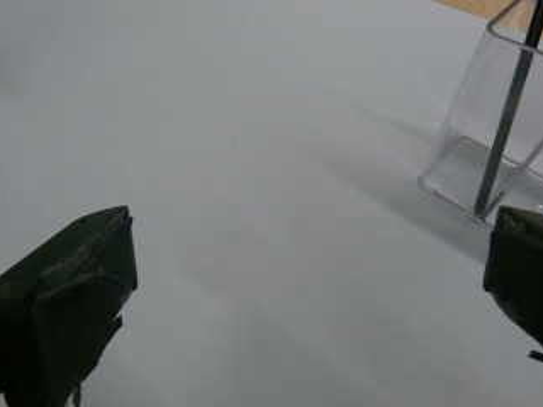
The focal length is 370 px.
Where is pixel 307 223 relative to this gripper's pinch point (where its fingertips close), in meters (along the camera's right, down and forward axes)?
(0.012, 0.005, 0.104)

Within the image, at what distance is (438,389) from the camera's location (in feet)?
0.540

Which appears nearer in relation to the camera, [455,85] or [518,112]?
[518,112]

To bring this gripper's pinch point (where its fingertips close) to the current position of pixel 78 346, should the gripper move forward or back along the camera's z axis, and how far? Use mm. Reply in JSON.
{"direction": "back", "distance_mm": 45}

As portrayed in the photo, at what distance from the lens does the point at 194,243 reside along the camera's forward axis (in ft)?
0.695

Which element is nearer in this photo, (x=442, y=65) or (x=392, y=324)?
(x=392, y=324)

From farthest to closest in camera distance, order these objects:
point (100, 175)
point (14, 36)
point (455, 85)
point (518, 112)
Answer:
point (14, 36) > point (455, 85) > point (100, 175) > point (518, 112)

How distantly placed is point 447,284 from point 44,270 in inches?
7.34

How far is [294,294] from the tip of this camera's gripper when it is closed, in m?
0.090

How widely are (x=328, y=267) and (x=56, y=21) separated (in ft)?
1.166

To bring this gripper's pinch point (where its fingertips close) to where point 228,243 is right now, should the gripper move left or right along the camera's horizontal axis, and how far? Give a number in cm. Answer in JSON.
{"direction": "left", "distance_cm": 3.4}

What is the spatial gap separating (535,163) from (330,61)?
6.97 inches

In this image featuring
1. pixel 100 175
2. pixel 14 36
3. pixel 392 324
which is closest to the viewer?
pixel 392 324

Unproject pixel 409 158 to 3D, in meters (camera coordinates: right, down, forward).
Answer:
(0.091, -0.030, 0.242)

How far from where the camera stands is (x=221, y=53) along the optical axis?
1.037 ft

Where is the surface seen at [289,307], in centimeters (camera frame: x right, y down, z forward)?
(0.9, 5.3, 18.8)

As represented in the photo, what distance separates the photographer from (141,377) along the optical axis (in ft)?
0.567

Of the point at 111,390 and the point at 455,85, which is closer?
the point at 111,390

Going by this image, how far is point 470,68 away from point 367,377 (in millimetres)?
147

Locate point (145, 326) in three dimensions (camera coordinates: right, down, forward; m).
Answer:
(-0.064, 0.062, 0.186)

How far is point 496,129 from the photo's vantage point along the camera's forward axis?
170 millimetres

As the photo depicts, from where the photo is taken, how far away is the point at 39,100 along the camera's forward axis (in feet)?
0.950

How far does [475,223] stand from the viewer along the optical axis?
21.2cm

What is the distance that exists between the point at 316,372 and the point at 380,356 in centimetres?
3.2

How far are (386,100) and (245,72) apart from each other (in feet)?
0.374

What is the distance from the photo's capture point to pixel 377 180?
0.762 feet

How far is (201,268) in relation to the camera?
0.203 m
